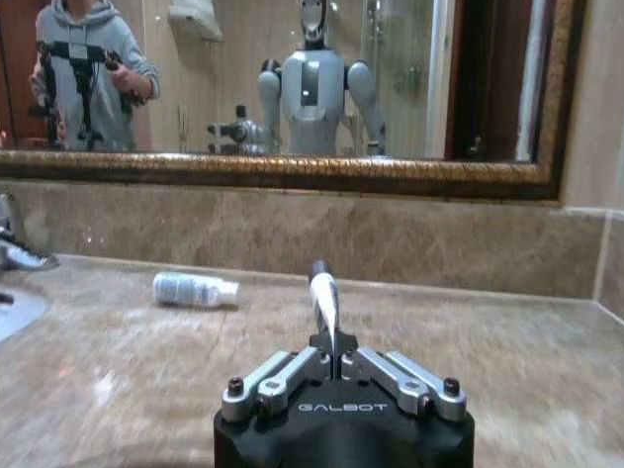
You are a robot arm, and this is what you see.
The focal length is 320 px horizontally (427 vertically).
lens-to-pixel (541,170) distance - 0.53 meters
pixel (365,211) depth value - 0.60 meters
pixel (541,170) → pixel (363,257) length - 0.32 meters
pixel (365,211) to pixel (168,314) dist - 0.36 meters
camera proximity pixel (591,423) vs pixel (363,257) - pixel (591,423)
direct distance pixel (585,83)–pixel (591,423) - 0.43 meters
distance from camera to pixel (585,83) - 0.52 meters
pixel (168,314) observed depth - 0.50 meters
